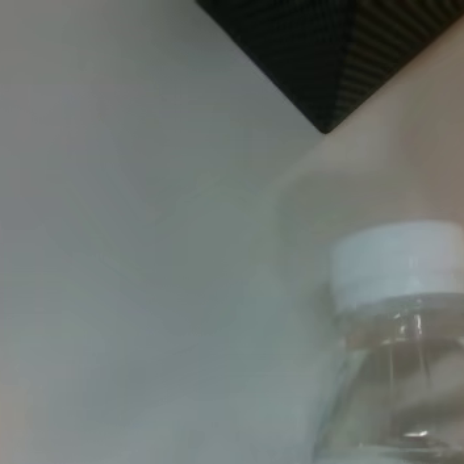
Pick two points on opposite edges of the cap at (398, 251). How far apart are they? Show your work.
Actual size ~ 1.7 cm
Edges: (395, 224), (405, 294)
Size in the image = sqrt((405 - 395)**2 + (294 - 224)**2) = 71 px
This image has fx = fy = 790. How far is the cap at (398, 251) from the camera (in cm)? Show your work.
Distance from the camera = focal length * actual size / size in the image = 790 * 1.7 / 71 = 18.9 cm
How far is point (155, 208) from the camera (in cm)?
21.8
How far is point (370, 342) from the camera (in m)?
0.191
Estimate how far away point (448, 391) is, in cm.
17.9
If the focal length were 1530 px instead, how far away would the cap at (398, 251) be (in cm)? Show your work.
Distance from the camera = focal length * actual size / size in the image = 1530 * 1.7 / 71 = 36.6 cm
